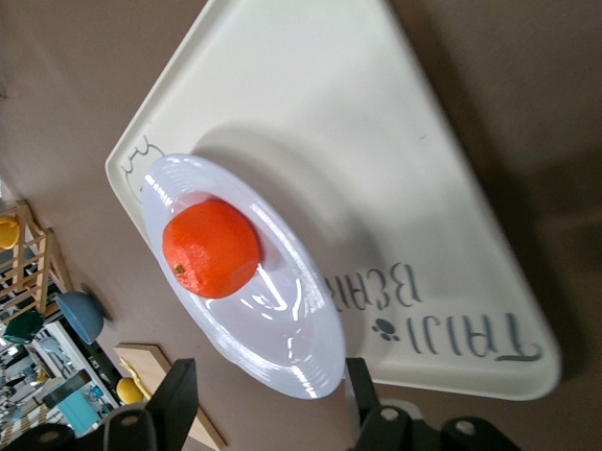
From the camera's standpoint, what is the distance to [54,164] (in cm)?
60.4

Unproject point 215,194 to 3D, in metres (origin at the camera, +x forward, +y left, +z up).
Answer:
(0.287, 0.061, 0.022)

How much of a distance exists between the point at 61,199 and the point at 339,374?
1.992ft

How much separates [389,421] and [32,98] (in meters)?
0.602

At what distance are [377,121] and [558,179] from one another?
0.082 meters

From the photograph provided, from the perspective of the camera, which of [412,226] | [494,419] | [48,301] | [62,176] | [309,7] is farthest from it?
[48,301]

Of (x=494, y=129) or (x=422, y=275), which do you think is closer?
(x=494, y=129)

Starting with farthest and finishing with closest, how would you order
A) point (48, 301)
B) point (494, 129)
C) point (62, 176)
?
point (48, 301)
point (62, 176)
point (494, 129)

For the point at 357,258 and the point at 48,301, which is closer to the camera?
the point at 357,258

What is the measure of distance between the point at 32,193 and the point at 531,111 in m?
0.899

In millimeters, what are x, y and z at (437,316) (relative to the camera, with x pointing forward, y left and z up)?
(237, -80, -54)

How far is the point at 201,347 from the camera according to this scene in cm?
56.7

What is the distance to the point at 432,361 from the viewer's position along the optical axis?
0.849ft

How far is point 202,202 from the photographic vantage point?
299mm

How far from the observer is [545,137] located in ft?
0.514

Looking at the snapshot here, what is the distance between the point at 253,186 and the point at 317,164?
0.229ft

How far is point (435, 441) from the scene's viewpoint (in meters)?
0.108

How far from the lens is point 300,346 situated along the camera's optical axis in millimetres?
332

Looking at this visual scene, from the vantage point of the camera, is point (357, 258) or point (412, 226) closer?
point (412, 226)

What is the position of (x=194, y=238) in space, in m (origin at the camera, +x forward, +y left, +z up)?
(0.279, 0.073, -0.009)

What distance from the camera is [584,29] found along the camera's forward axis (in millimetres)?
134

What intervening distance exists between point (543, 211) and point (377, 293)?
0.380ft

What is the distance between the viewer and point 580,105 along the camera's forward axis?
0.144 metres
